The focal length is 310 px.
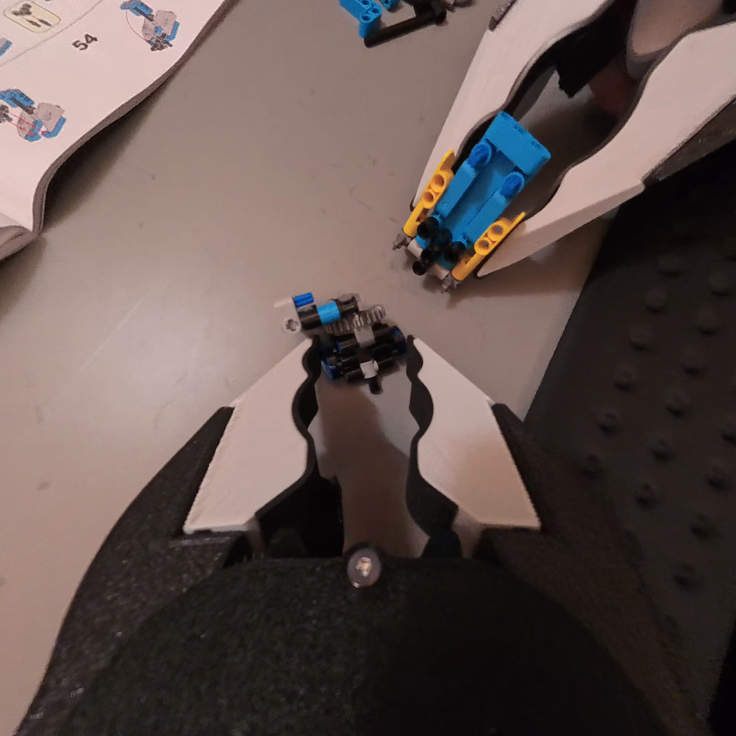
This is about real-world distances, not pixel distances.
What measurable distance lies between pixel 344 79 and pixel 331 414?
194 millimetres

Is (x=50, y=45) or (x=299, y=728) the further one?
(x=50, y=45)

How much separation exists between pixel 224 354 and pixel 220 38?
18.6 cm

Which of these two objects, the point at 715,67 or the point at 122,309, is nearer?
the point at 715,67

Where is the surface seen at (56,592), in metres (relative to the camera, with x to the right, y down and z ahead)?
(-0.134, 0.097, 0.133)

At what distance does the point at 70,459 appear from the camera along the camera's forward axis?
14.1 cm

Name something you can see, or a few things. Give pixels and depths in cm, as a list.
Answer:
- grey table (199, 278): 15.7 cm

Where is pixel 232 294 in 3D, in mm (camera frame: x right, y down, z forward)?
(-69, -37, 157)

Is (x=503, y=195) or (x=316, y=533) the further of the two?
(x=316, y=533)

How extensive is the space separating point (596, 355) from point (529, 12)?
0.14 m

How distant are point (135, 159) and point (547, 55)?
0.20 meters

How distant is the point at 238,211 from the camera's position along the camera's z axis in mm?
164

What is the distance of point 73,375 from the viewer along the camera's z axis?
0.15 meters

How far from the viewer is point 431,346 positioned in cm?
16.1

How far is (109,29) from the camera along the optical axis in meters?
0.17

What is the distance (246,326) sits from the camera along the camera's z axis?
156 mm

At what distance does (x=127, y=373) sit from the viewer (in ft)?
0.49

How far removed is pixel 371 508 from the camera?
147 millimetres
